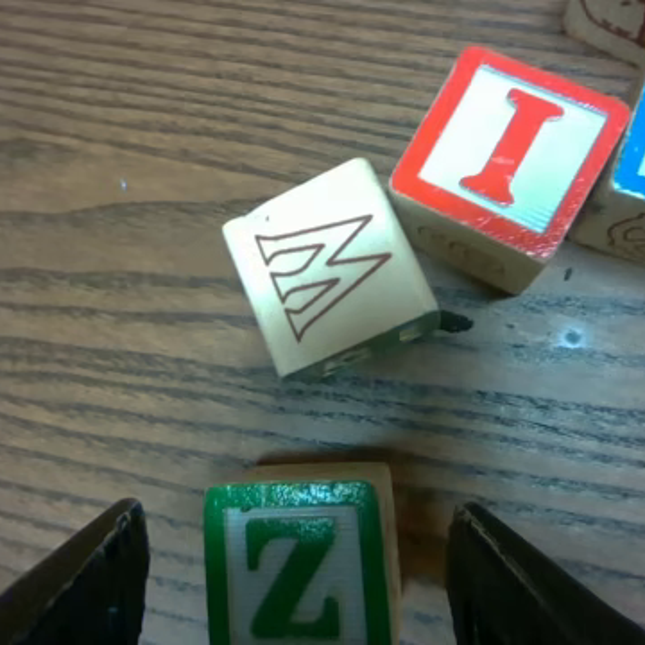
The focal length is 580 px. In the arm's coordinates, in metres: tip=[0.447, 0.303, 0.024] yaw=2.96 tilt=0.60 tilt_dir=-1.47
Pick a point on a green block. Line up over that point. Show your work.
Green block: at (301, 556)
Where the gripper would land: (292, 533)
Error right in the picture ≈ 0.002 m
Error up in the picture ≈ -0.003 m
Picture right, in the arm's axes = (cos(yaw), sin(yaw)) = (cos(2.96), sin(2.96)) = (-0.984, 0.181)
Picture up, in the arm's axes = (-sin(yaw), cos(yaw)) = (-0.181, -0.984)
Move = error right * picture right + error up * picture up = 0.002 * (-0.984, 0.181) + (-0.003) * (-0.181, -0.984) = (-0.001, 0.003) m
Target = tip + move = (0.447, 0.303) + (-0.001, 0.003) = (0.446, 0.306) m
Distance to move = sqrt((-0.001)^2 + 0.003^2) = 0.003 m
Lined up already (within 0.02 m)? 0.003 < 0.02, so yes
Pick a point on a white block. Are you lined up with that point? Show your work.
White block: at (341, 296)
Where the gripper would land: (292, 533)
Error right in the picture ≈ 0.009 m
Error up in the picture ≈ 0.039 m
Picture right, in the arm's axes = (cos(yaw), sin(yaw)) = (cos(2.96), sin(2.96)) = (-0.984, 0.181)
Picture up, in the arm's axes = (-sin(yaw), cos(yaw)) = (-0.181, -0.984)
Move = error right * picture right + error up * picture up = 0.009 * (-0.984, 0.181) + 0.039 * (-0.181, -0.984) = (-0.016, -0.037) m
Target = tip + move = (0.447, 0.303) + (-0.016, -0.037) = (0.431, 0.266) m
Distance to move = sqrt((-0.016)^2 + (-0.037)^2) = 0.040 m
Lined up (within 0.02 m)? 0.040 >= 0.02, so no
